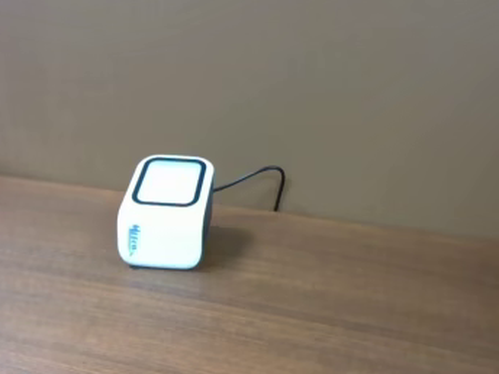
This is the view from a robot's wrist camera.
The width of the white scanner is 3.6 in.
